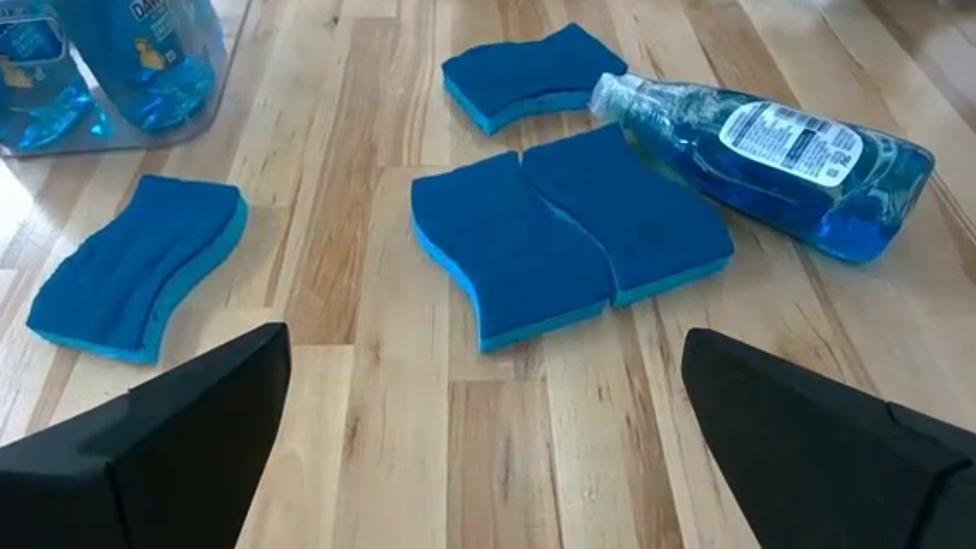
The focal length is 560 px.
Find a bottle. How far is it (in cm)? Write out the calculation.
Location: (820, 176)
Endpoints: (594, 95), (907, 212)
Apparent span = √((907 - 594)² + (212 - 95)²) = 334 px
Real span ≈ 16.3 cm
Distance from the camera = focal length × real span / apparent span = 560 × 16.3 / 334 = 27.3 cm
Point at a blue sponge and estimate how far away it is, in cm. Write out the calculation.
Location: (112, 291)
Endpoints: (81, 348), (196, 183)
Apparent span = √((196 - 81)² + (348 - 183)²) = 201 px
Real span ≈ 10.4 cm
Distance from the camera = focal length × real span / apparent span = 560 × 10.4 / 201 = 29.0 cm
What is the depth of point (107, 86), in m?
0.326
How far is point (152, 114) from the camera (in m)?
0.345
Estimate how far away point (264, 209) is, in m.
0.321
